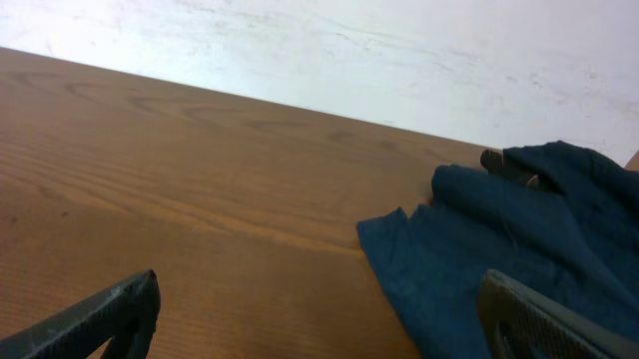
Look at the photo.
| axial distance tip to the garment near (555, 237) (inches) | 7.3 |
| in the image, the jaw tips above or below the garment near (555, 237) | below |
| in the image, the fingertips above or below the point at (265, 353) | above |
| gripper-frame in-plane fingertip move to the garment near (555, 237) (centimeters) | 22.7 to the right / 10.8 down |
